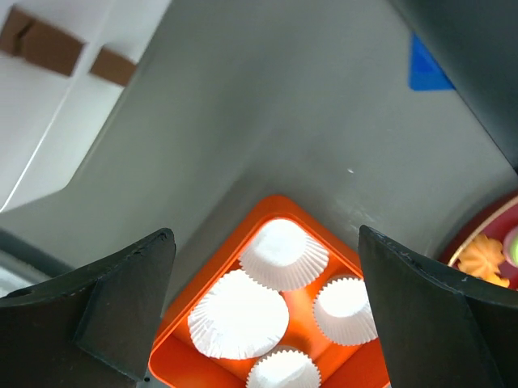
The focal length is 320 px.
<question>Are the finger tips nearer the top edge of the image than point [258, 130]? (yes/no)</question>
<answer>No</answer>
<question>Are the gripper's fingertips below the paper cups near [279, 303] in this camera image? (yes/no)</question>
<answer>No</answer>
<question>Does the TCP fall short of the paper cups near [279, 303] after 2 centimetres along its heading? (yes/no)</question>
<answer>Yes</answer>
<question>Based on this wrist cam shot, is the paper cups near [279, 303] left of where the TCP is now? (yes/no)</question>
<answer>No</answer>
